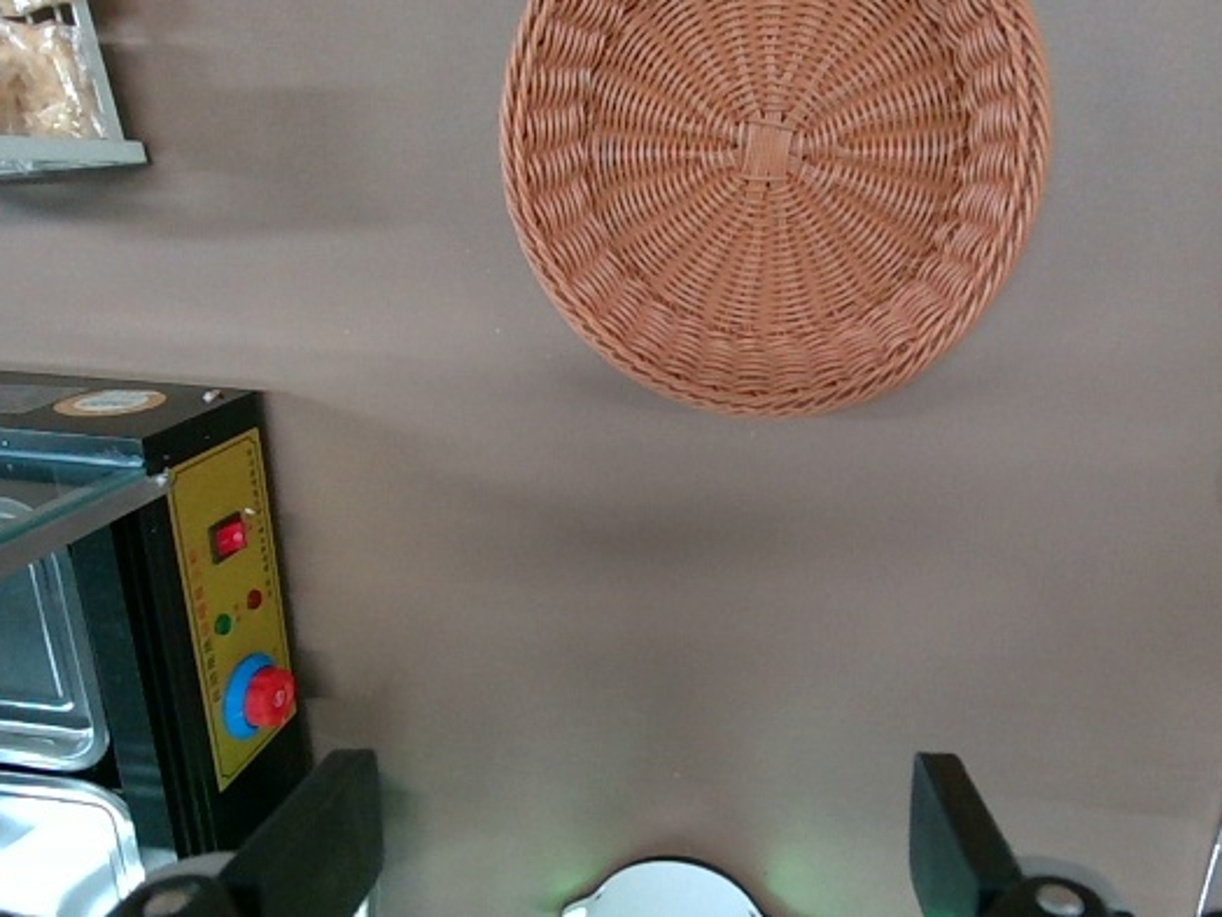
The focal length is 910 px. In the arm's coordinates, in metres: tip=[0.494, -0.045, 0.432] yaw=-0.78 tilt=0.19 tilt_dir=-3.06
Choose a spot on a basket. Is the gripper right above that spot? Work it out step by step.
Basket: pixel (775, 157)
Where the gripper would land: (780, 357)
Offset right in the picture: about -0.004 m
Offset up in the picture: about 0.115 m
Picture right, in the arm's axes = (cos(yaw), sin(yaw)) = (cos(-0.78), sin(-0.78)) = (0.711, -0.703)
Picture up, in the arm's axes = (-sin(yaw), cos(yaw)) = (0.703, 0.711)
Move = offset right * picture right + offset up * picture up = -0.004 * (0.711, -0.703) + 0.115 * (0.703, 0.711) = (0.078, 0.085) m
New position = tip + move = (0.494, -0.045) + (0.078, 0.085) = (0.572, 0.040) m
Length of the move = sqrt(0.078^2 + 0.085^2) = 0.115 m
Lined up (within 0.02 m)? 0.115 >= 0.02, so no
